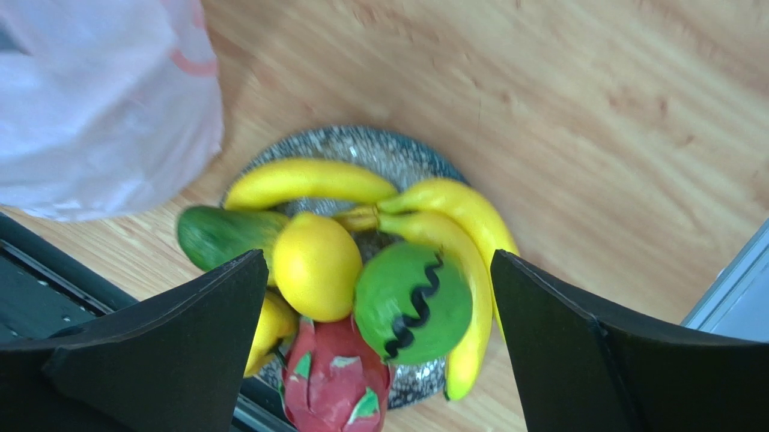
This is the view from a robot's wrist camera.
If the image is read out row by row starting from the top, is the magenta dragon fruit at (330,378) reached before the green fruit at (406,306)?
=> no
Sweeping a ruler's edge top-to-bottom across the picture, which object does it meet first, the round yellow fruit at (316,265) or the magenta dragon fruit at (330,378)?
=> the round yellow fruit
